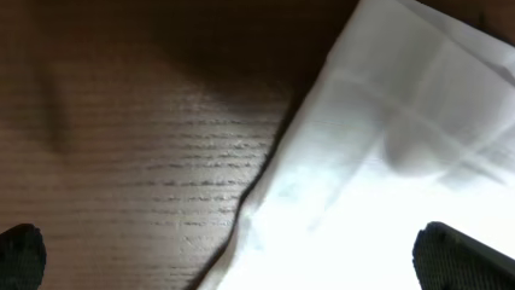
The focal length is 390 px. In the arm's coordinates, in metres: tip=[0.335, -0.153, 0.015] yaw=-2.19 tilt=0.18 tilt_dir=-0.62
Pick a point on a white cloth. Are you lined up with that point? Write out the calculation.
White cloth: pixel (449, 133)
Spot straight below the gripper: (227, 192)
Error right in the picture: about 0.063 m
Error up in the picture: about 0.022 m
Picture right, in the arm's axes = (cos(yaw), sin(yaw)) = (cos(-2.19), sin(-2.19)) = (-0.580, -0.814)
Picture up, in the arm's axes = (-sin(yaw), cos(yaw)) = (0.814, -0.580)
Move = error right * picture right + error up * picture up = 0.063 * (-0.580, -0.814) + 0.022 * (0.814, -0.580) = (-0.019, -0.064) m
Target = tip + move = (0.335, -0.153) + (-0.019, -0.064) = (0.316, -0.217) m
Distance to move = sqrt((-0.019)^2 + (-0.064)^2) = 0.067 m
Lined up (within 0.02 m)? 0.067 >= 0.02, so no
